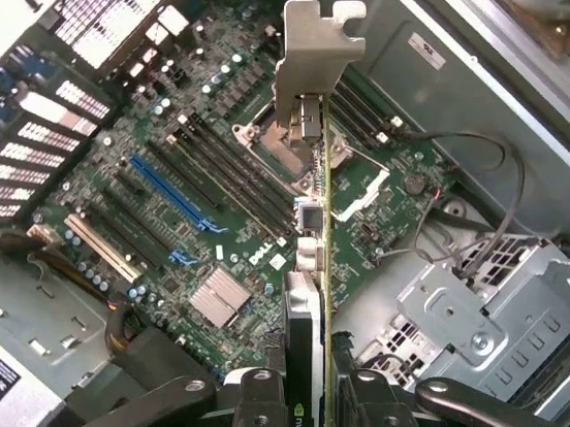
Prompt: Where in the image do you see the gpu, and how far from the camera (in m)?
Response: 309,315, 0.131 meters

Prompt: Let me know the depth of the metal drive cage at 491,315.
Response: 0.323 meters.

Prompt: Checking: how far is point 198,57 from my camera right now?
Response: 0.392 meters.

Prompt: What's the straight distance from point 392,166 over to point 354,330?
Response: 0.169 meters.

